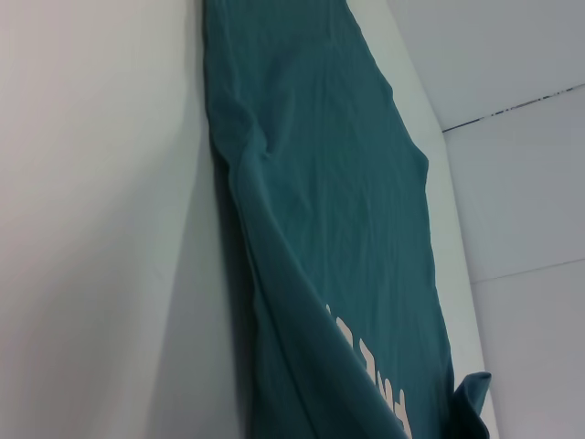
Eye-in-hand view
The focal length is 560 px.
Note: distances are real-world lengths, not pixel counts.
What's the spatial distance between pixel 502,136 and pixel 483,108? Reply in plain English.
Pixel 502,136 and pixel 483,108 are 0.074 metres apart.
Give the depth of pixel 509,105 relative to the camera. Reply in plain English.
Pixel 509,105 sits 1.191 metres from the camera.
How far into the scene is pixel 540,199, counting from the camera? Reply in plain English.
The depth at pixel 540,199 is 1.062 metres.
Estimate depth: pixel 172,157. Reply in plain English.
Pixel 172,157 sits 0.273 metres from the camera.
Is pixel 355,161 set back farther from the camera than pixel 502,136? Answer yes or no.
No
camera-to-pixel 483,108 minus camera-to-pixel 41,50? Reply in plain English.
The distance from the camera to pixel 483,108 exceeds that to pixel 41,50 by 0.983 metres.
Q: distance between pixel 540,199 and pixel 172,157? Reply in plain English.
Measured point to point, pixel 540,199 and pixel 172,157 are 0.954 metres apart.
